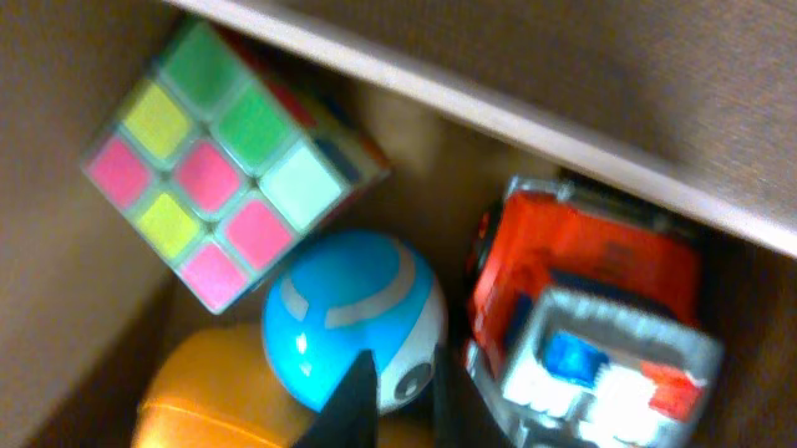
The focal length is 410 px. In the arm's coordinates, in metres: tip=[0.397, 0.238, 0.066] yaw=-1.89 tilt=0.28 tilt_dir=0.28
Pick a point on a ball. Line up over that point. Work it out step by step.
Ball: at (355, 296)
Going straight down, the gripper lands at: (410, 319)
Offset right in the image ≈ -0.016 m
Offset up in the image ≈ 0.007 m
Image right, in the arm's axes = (cos(yaw), sin(yaw)) = (cos(-1.89), sin(-1.89)) = (-0.314, -0.949)
Image up, in the arm's axes = (-sin(yaw), cos(yaw)) = (0.949, -0.314)
Move = offset right · image right + offset up · image up = -0.016 · (-0.314, -0.949) + 0.007 · (0.949, -0.314) = (0.012, 0.013) m
New position = tip + move = (0.397, 0.238) + (0.012, 0.013) = (0.409, 0.251) m
Distance to move = √(0.012² + 0.013²) = 0.018 m
Lined up before the move (within 0.02 m)? 0.018 < 0.02, so yes
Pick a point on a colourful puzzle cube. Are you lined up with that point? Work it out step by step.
Colourful puzzle cube: at (228, 161)
Going straight down, the gripper lands at: (410, 319)
Offset right in the image ≈ -0.052 m
Offset up in the image ≈ 0.047 m
Image right, in the arm's axes = (cos(yaw), sin(yaw)) = (cos(-1.89), sin(-1.89)) = (-0.314, -0.949)
Image up, in the arm's axes = (-sin(yaw), cos(yaw)) = (0.949, -0.314)
Move = offset right · image right + offset up · image up = -0.052 · (-0.314, -0.949) + 0.047 · (0.949, -0.314) = (0.061, 0.035) m
New position = tip + move = (0.397, 0.238) + (0.061, 0.035) = (0.458, 0.273) m
Distance to move = √(0.061² + 0.035²) = 0.070 m
Lined up (within 0.02 m)? 0.070 ≥ 0.02, so no
